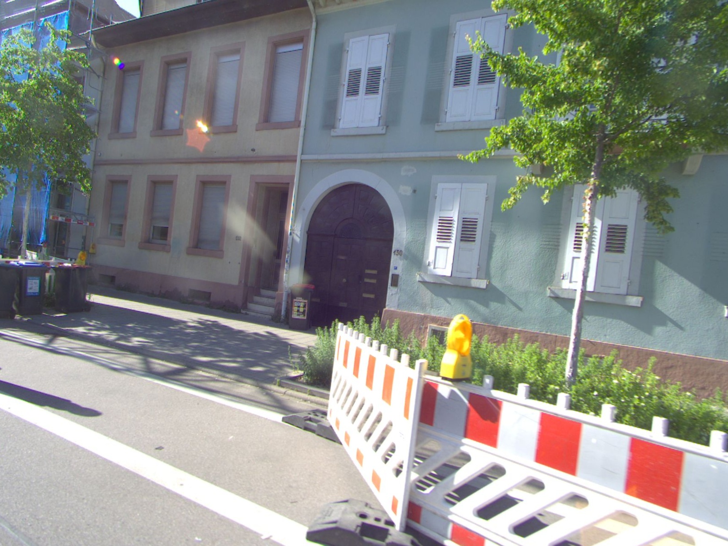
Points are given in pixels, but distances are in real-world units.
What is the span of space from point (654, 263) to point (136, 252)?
14.2 meters

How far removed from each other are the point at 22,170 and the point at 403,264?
8.69 metres

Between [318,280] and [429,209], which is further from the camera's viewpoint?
[318,280]

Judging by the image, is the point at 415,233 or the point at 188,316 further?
the point at 188,316

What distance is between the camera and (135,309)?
11.5 metres

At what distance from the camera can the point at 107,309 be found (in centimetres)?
1104

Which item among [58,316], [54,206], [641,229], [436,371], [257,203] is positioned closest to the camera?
[436,371]

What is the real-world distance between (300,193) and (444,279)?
444 cm

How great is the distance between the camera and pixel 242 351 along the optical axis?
26.1 ft

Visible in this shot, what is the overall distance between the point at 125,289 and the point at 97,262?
1.84 meters

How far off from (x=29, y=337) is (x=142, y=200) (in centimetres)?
813

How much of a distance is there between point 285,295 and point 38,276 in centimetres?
540

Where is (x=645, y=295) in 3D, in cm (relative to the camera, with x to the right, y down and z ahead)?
(512, 40, 838)

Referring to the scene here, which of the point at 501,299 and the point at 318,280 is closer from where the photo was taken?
the point at 501,299

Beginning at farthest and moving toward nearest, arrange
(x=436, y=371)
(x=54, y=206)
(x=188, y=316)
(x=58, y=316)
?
(x=54, y=206) → (x=188, y=316) → (x=58, y=316) → (x=436, y=371)

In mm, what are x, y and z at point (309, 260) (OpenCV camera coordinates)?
(-1447, -328, 11810)

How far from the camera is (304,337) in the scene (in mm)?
10045

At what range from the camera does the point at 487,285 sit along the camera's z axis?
377 inches

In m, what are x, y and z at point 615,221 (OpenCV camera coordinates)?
(4.70, -0.91, 8.62)

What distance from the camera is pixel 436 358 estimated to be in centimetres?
609

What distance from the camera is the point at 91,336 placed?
8054 millimetres

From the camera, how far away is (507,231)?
9480 millimetres

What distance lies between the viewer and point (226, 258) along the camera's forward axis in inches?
504
